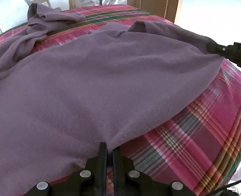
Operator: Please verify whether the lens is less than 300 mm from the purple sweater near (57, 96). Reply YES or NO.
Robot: YES.
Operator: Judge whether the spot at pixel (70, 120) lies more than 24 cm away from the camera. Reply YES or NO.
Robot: NO.
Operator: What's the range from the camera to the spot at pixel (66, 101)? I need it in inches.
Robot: 6.0 in.
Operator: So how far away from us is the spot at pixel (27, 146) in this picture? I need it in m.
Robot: 0.115 m.
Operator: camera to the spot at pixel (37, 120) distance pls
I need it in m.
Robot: 0.135 m.
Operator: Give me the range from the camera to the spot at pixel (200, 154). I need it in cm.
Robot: 12.8 cm.
